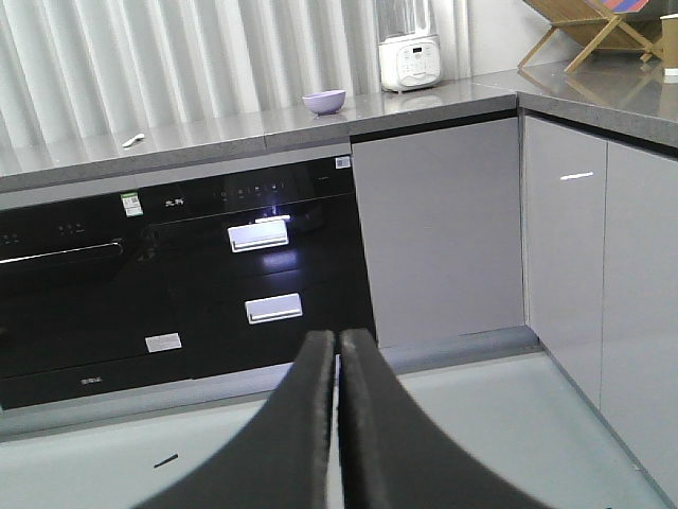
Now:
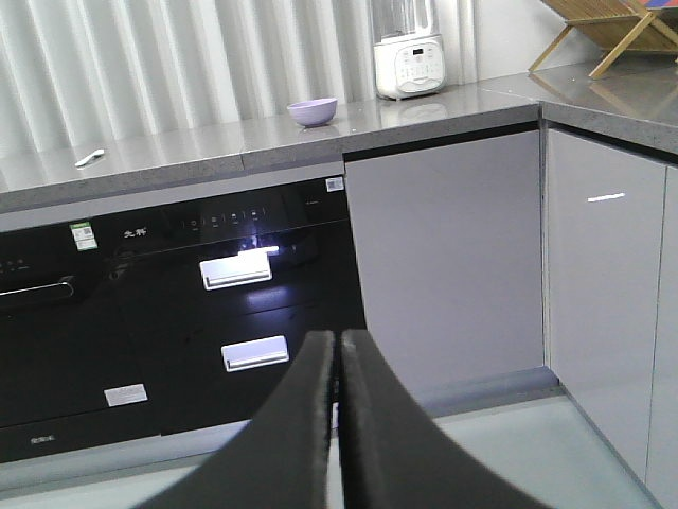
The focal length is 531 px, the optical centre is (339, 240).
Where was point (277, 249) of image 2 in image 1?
[289, 218]
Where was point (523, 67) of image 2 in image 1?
[513, 64]
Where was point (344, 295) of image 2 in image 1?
[350, 259]
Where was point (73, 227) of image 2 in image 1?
[123, 196]
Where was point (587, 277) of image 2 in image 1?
[555, 240]
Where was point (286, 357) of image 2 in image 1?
[300, 313]
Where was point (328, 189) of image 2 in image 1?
[337, 166]
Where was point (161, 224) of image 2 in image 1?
[196, 195]
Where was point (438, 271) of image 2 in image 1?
[431, 239]
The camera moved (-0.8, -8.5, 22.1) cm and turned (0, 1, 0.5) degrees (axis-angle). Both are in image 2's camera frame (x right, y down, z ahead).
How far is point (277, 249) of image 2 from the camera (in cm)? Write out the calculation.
Same point in image 1: (289, 218)
Lens distortion: small
With the camera's turn undone = (289, 218) rotated by (0, -1, -0.5) degrees = (279, 218)
Parallax in y = 218 - 249 = -31 px
Pixels from centre = 218 - 240 = -22 px
Depth = (focal length * move down - pixels from centre * move ahead) / parallax = (531 * (-8.5) - (-22) * 22.1) / (-31) = (-4513.5 - (-486.2)) / (-31) = -4027.3 / (-31) = 129.9 cm
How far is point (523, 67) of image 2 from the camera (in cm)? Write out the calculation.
Same point in image 1: (513, 64)
Lens distortion: small
With the camera's turn undone = (513, 64) rotated by (0, -1, -0.5) degrees = (501, 64)
Parallax in x = 501 - 523 = -22 px
Pixels from centre = 501 - 339 = 162 px
Depth = (focal length * move right - pixels from centre * move ahead) / parallax = (531 * (-0.8) - 162 * 22.1) / (-22) = (-424.8 - 3580.2) / (-22) = -4005 / (-22) = 182.0 cm
